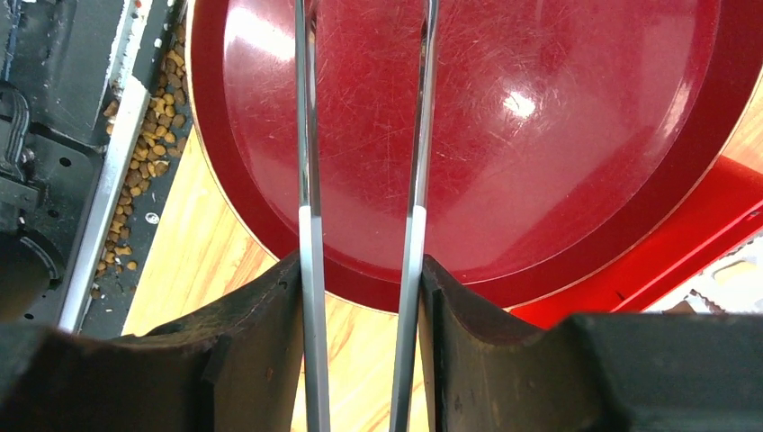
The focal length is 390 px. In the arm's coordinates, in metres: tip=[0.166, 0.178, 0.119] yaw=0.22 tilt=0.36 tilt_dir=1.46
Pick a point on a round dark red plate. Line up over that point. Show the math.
Round dark red plate: at (592, 96)
Spot straight below the gripper: (349, 157)
Error right in the picture ≈ 0.145 m
Error up in the picture ≈ 0.032 m
Picture right, in the arm's axes = (cos(yaw), sin(yaw)) = (cos(0.22), sin(0.22)) = (0.976, 0.218)
Picture up, in the arm's axes = (-sin(yaw), cos(yaw)) = (-0.218, 0.976)
Move = error right × picture right + error up × picture up = 0.145 × (0.976, 0.218) + 0.032 × (-0.218, 0.976) = (0.135, 0.063) m
Goal = tip + move = (0.166, 0.178) + (0.135, 0.063) = (0.301, 0.241) m
Length of the move = √(0.135² + 0.063²) = 0.149 m
Already lined up (within 0.02 m)? 0.149 ≥ 0.02, so no
